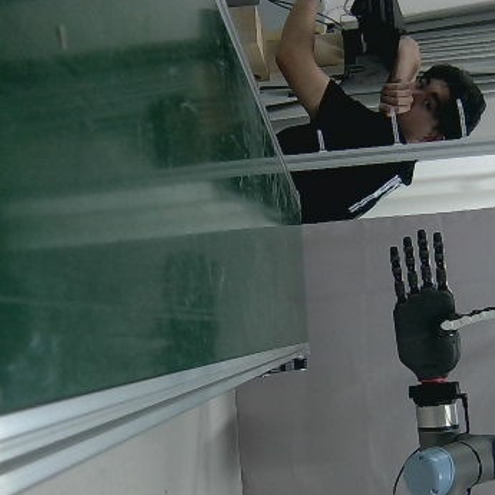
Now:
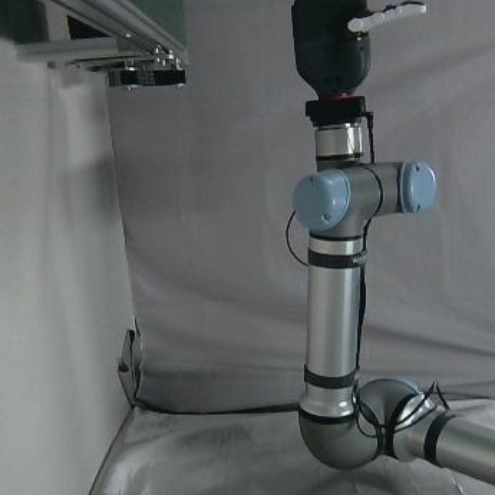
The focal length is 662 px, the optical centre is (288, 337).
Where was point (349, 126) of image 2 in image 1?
[446, 404]
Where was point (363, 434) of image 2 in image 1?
out of view
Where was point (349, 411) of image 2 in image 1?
out of view
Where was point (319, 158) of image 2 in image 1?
[420, 429]
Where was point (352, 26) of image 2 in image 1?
[444, 326]
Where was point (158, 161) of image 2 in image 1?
[274, 421]
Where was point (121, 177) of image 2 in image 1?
[242, 434]
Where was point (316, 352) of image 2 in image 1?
out of view
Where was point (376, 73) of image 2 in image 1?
[463, 346]
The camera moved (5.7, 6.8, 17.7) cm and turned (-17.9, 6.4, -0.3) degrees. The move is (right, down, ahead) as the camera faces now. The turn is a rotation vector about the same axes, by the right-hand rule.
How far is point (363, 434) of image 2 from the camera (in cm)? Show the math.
In image 1: out of view, so can't triangulate
Estimated depth ≈ 101.0 cm
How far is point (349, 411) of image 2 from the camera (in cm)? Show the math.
In image 1: out of view, so can't triangulate
Estimated depth ≈ 99.0 cm
